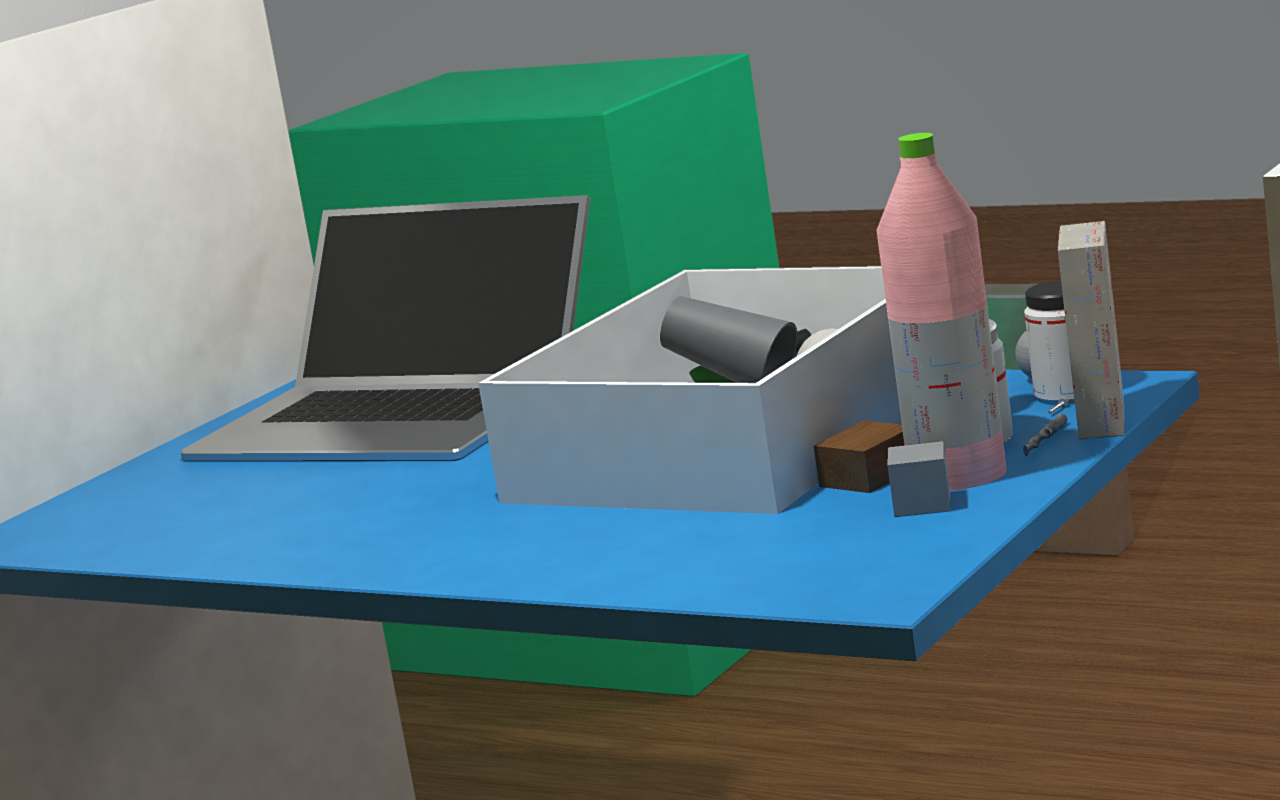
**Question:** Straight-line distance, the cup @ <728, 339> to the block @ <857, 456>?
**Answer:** 17 centimetres

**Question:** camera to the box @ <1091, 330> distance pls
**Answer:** 233 centimetres

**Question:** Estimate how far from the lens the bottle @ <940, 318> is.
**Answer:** 224 centimetres

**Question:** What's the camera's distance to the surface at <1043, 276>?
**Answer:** 649 centimetres

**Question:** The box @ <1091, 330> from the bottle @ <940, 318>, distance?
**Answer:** 18 centimetres

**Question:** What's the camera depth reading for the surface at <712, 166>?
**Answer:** 420 centimetres

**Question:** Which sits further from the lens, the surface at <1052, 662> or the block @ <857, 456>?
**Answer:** the surface at <1052, 662>

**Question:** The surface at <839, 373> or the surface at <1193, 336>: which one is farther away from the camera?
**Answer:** the surface at <1193, 336>

